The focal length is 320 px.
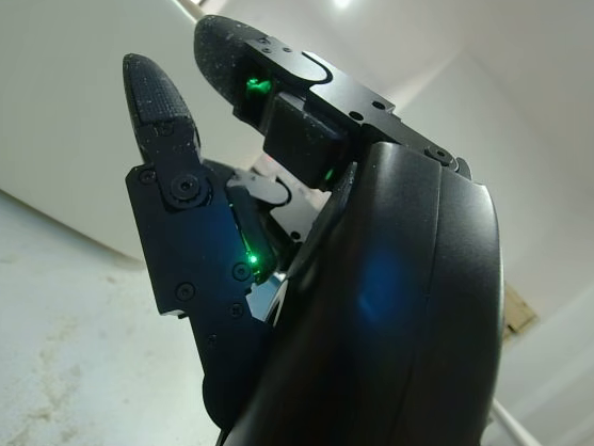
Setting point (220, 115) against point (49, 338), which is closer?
point (49, 338)

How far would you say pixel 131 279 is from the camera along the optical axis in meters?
0.243

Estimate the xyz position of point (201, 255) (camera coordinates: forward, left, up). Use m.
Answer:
(0.076, 0.023, -0.008)

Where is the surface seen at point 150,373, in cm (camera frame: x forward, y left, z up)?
(19.4, 9.0, -9.3)

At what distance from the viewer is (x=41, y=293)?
173 millimetres

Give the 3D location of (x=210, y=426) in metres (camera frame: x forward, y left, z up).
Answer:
(0.201, 0.055, -0.128)

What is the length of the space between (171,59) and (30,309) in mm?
164

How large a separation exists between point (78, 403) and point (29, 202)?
135 mm

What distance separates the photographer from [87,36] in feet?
0.568

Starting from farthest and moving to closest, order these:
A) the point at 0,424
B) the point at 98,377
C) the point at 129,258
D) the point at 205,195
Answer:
the point at 129,258, the point at 98,377, the point at 0,424, the point at 205,195

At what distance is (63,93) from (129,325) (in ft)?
0.496

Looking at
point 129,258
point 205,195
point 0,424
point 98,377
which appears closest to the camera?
point 205,195

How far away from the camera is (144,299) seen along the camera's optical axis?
238 mm

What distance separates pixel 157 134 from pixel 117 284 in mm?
188

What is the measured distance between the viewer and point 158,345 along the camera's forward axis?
0.709 ft

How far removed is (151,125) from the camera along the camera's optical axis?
0.080 metres

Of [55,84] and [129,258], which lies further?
[129,258]

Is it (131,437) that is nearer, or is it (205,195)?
(205,195)

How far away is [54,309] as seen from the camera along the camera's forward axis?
173mm

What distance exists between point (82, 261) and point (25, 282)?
0.046 metres

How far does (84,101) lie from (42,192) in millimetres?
68

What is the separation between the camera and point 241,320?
0.074m

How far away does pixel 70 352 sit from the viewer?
16.3cm
